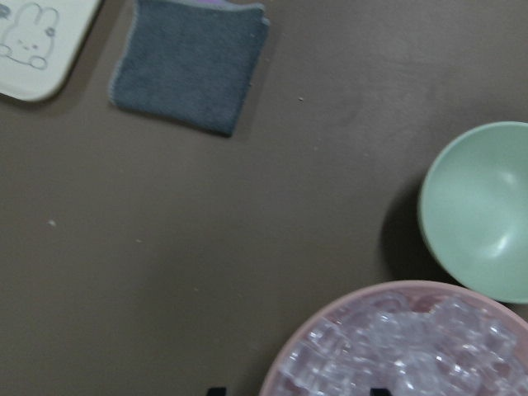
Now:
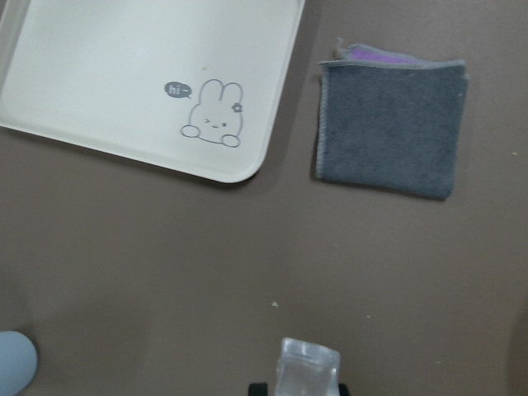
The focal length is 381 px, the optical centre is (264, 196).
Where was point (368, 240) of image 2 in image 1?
[152, 168]
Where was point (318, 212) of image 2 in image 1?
[109, 137]
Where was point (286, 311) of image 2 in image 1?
[63, 231]
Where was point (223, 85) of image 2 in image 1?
[41, 9]
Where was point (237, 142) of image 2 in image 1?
[43, 64]
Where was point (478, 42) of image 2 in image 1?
out of view
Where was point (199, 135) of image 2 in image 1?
[9, 55]
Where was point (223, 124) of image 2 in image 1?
[34, 47]
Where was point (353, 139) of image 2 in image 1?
[149, 68]
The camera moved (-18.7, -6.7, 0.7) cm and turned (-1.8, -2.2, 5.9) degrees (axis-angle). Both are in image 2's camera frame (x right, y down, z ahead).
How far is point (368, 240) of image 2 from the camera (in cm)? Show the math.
Match in image 1: (152, 168)
Lens distortion: small
Without the rotation = (152, 168) rotated by (1.8, 2.2, -5.9) degrees = (165, 167)
Parallax in x = 165 - 368 = -203 px
Pixels from centre = 165 - 264 = -99 px
Depth = (focal length · move right - pixels from centre · move ahead) / parallax = (381 · (-18.7) - (-99) · 0.7) / (-203) = (-7124.7 - (-69.3)) / (-203) = -7055.4 / (-203) = 34.8 cm
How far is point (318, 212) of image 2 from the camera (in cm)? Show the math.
Match in image 1: (109, 137)
Lens distortion: small
Without the rotation = (109, 137) rotated by (1.8, 2.2, -5.9) degrees = (119, 141)
Parallax in x = 119 - 318 = -199 px
Pixels from centre = 119 - 264 = -145 px
Depth = (focal length · move right - pixels from centre · move ahead) / parallax = (381 · (-18.7) - (-145) · 0.7) / (-199) = (-7124.7 - (-101.5)) / (-199) = -7023.2 / (-199) = 35.3 cm
